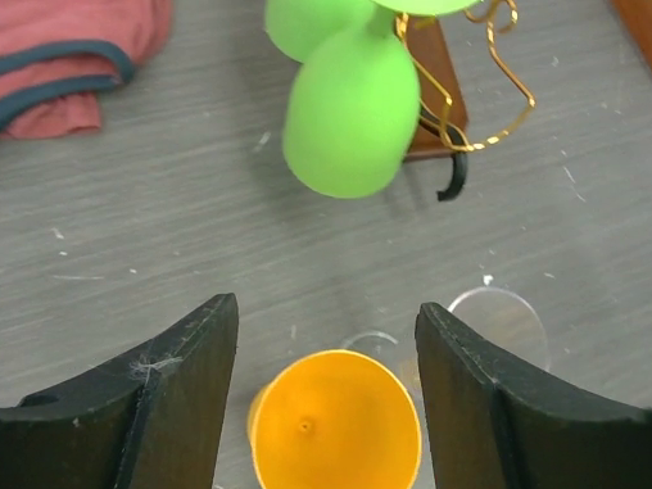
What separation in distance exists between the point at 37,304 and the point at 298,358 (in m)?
0.20

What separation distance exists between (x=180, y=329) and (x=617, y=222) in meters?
0.51

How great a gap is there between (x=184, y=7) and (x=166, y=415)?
488 mm

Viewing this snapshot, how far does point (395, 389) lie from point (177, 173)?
0.28 m

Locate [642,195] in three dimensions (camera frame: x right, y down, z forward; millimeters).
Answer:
(332, -51, 519)

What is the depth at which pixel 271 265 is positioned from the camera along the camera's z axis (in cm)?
42.7

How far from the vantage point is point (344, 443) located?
0.30 m

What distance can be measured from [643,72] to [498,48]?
182mm

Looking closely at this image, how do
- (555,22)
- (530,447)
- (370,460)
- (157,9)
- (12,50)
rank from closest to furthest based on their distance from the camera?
1. (530,447)
2. (370,460)
3. (12,50)
4. (157,9)
5. (555,22)

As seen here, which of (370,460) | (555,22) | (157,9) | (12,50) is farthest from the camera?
(555,22)

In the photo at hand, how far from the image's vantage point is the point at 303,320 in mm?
418

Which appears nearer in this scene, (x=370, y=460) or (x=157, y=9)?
(x=370, y=460)

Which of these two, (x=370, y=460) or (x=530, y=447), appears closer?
(x=530, y=447)

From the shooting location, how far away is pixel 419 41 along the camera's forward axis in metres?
0.51

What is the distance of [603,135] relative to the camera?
1.748 ft

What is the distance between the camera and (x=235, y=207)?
17.18 inches

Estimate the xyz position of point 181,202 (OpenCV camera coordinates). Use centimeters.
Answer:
(-12.3, -3.6, 42.9)

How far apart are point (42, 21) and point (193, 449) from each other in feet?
1.48

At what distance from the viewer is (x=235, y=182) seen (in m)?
0.44

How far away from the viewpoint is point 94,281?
1.305ft

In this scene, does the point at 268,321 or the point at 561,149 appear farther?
the point at 561,149

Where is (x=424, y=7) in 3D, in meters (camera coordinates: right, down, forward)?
(0.036, -0.087, 0.184)

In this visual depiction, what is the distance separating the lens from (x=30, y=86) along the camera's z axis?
0.40 meters
